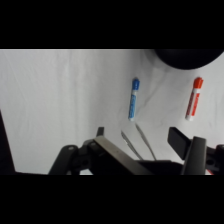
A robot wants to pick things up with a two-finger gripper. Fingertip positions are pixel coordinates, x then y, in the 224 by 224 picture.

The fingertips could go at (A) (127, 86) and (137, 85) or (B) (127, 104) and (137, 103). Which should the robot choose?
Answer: B

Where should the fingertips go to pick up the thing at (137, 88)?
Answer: [[126, 100], [139, 101]]

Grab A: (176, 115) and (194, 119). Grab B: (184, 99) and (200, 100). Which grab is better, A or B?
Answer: B

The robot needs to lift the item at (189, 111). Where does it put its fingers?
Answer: [[185, 99], [199, 100]]

